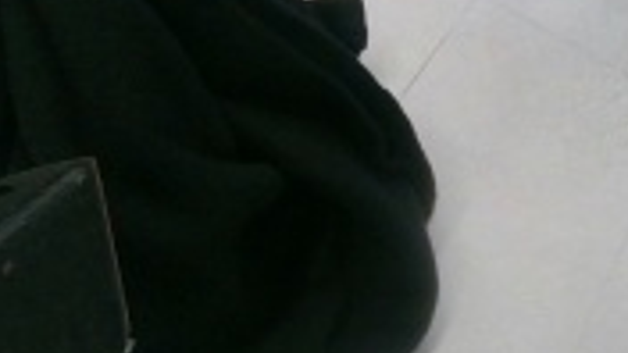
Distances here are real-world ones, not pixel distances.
**Question:** How distant is the spot at pixel (319, 76) from the spot at pixel (369, 301)?
**Answer:** about 64 mm

**Question:** Depth comparison between the spot at pixel (419, 76) and the spot at pixel (347, 247): which is farther?
**Answer:** the spot at pixel (419, 76)

**Question:** Measure the spot at pixel (554, 226) to the cloth at (137, 137), straight line.
**Answer:** about 146 mm

